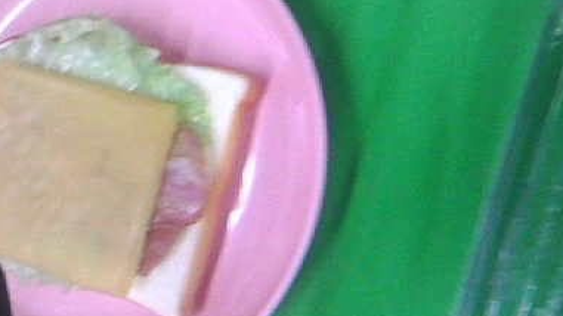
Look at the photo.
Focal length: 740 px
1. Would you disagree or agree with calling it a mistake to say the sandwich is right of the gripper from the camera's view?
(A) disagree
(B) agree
B
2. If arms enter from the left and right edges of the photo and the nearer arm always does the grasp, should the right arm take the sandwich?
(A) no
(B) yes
A
